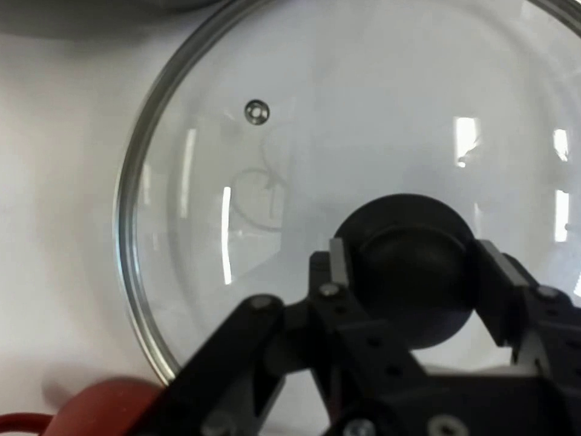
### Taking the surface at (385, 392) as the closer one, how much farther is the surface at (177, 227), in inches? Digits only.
5.8

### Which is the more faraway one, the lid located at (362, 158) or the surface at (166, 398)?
lid located at (362, 158)

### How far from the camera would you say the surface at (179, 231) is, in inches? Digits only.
9.0

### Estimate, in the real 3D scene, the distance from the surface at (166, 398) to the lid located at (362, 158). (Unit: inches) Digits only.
6.2

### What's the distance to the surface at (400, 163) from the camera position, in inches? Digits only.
8.6

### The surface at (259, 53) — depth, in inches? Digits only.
8.3

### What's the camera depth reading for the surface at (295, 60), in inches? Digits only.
8.3

